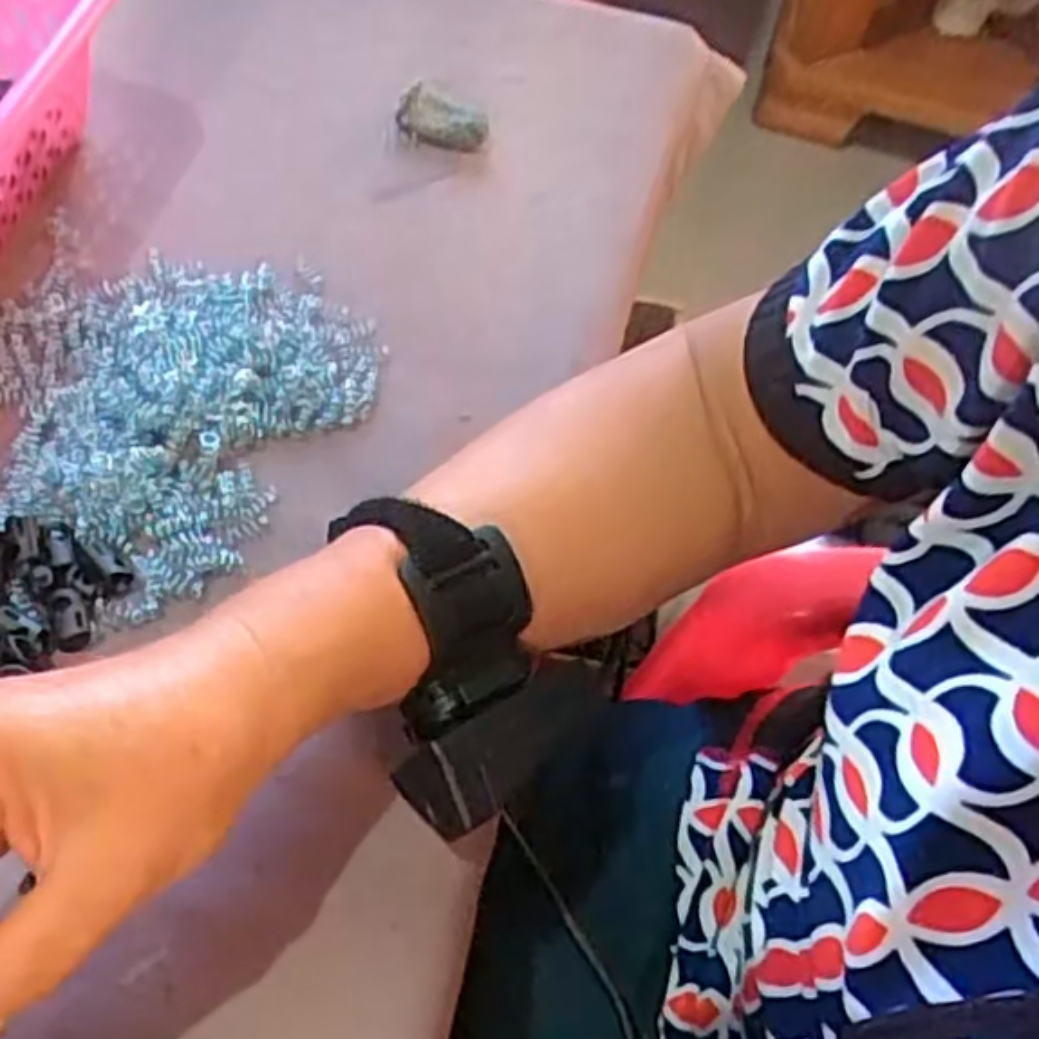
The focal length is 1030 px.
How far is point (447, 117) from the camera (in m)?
0.49
